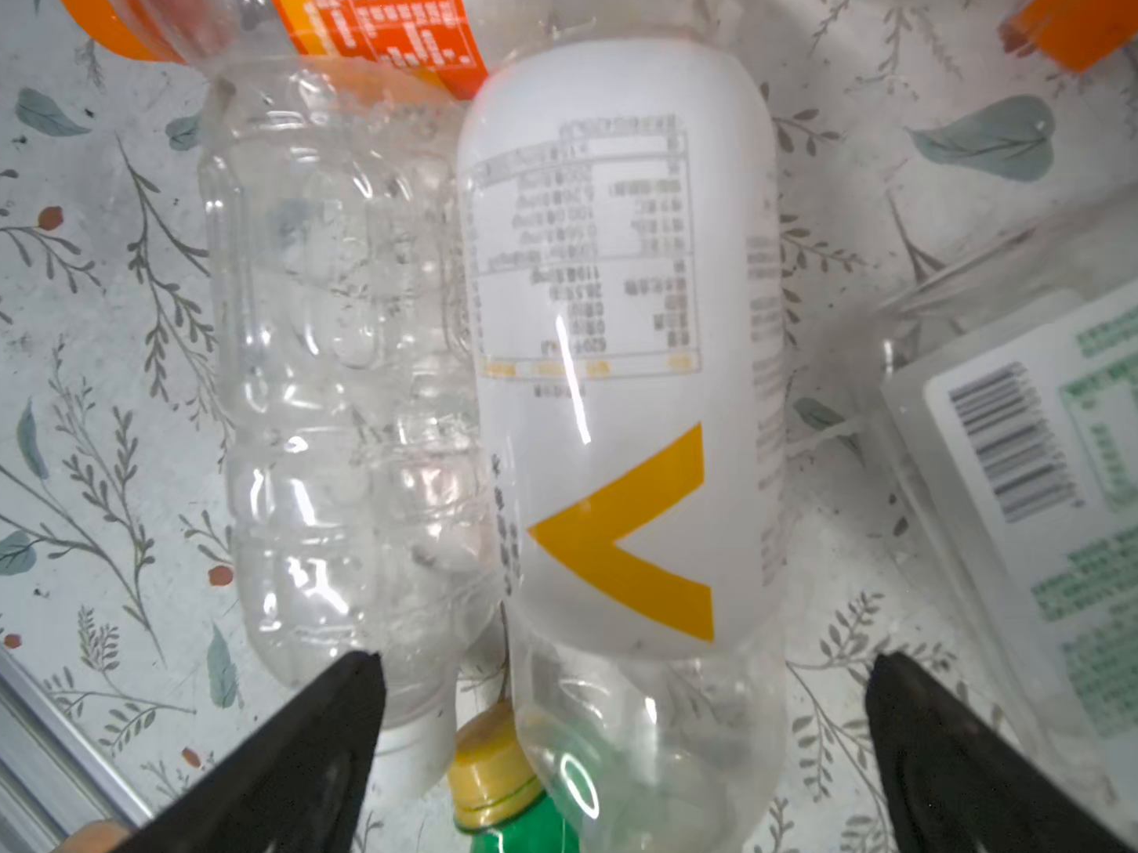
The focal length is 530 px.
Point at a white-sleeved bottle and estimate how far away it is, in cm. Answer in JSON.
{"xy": [618, 345], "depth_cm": 8.7}
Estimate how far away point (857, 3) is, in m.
0.135
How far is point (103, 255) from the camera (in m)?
0.184
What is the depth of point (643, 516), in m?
0.090
